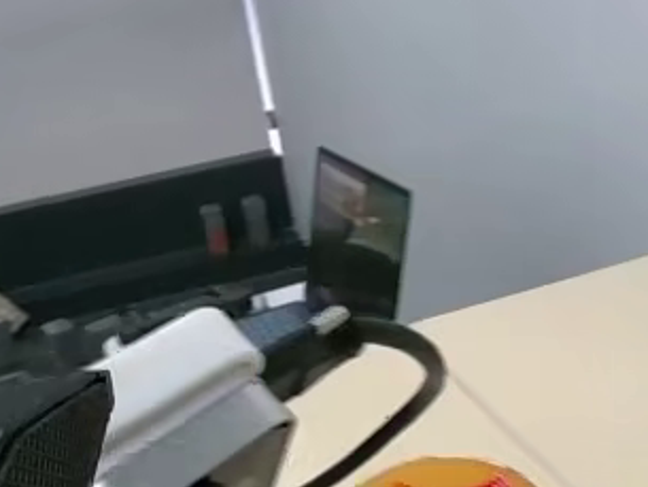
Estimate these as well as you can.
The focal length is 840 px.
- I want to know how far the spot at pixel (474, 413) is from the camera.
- Around 58.1 centimeters
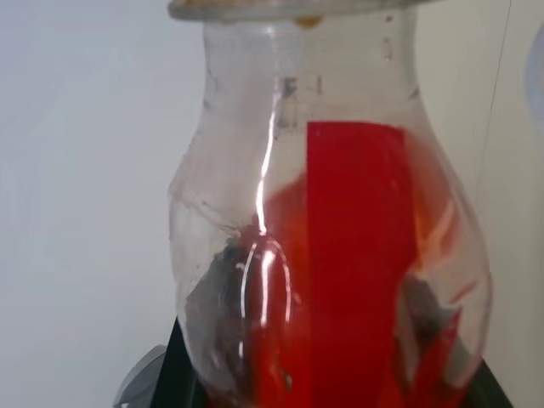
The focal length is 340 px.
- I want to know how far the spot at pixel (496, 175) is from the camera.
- Around 24.2 centimeters
